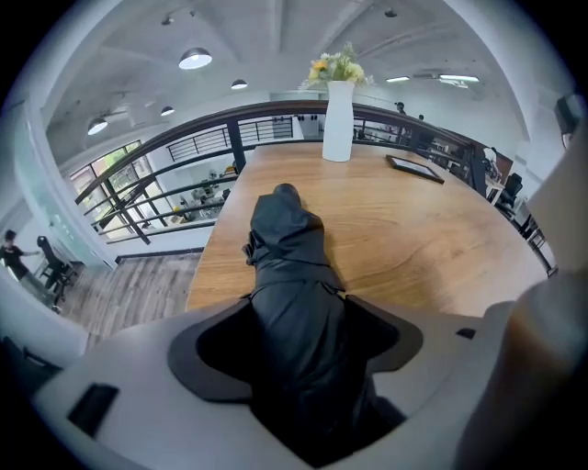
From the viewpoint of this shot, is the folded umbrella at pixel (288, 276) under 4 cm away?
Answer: nope
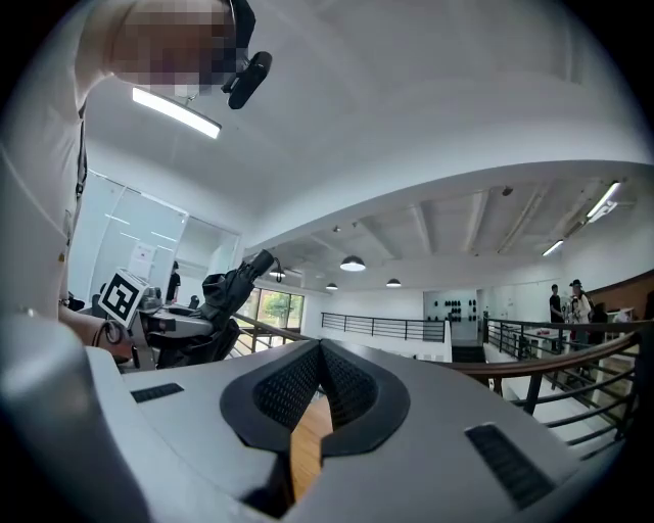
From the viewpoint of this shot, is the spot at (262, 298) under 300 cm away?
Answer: nope
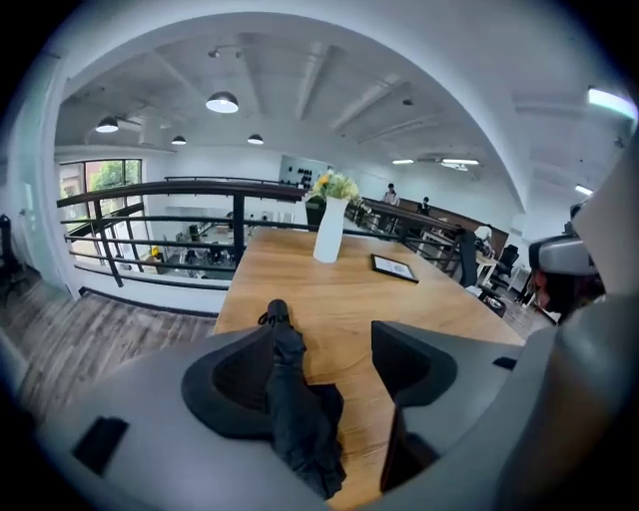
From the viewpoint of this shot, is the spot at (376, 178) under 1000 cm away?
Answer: yep
